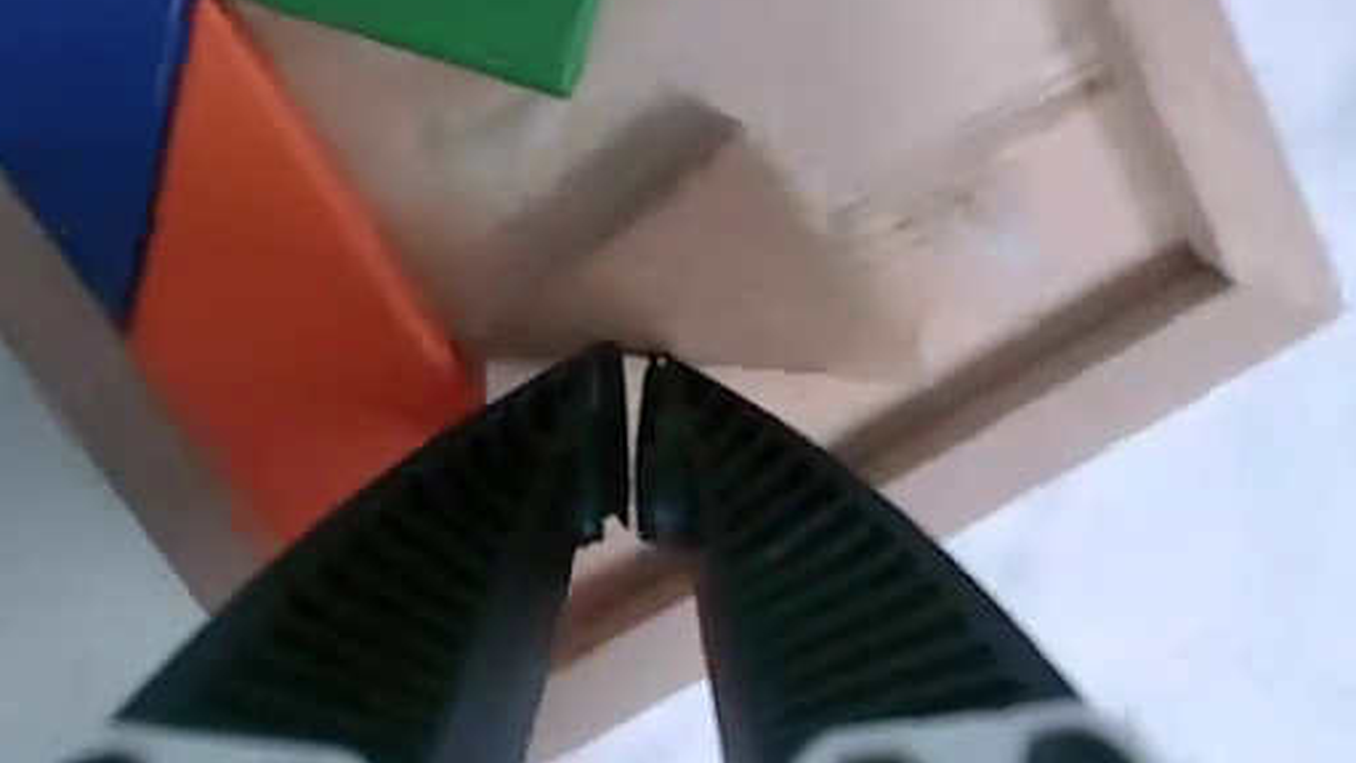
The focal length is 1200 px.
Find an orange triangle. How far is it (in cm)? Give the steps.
Position in the image: (288, 317)
Opposite edges: (131, 349), (355, 192)
Size in pixels = √((355 − 131)² + (349 − 192)²) = 274 px
Actual size ≈ 2.6 cm
Distance from the camera = focal length × actual size / size in pixels = 1200 × 2.6 / 274 = 11.4 cm
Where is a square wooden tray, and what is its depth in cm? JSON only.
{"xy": [1136, 128], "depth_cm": 12.8}
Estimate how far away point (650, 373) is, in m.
0.124
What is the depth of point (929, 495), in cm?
13.3
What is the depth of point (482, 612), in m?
0.092
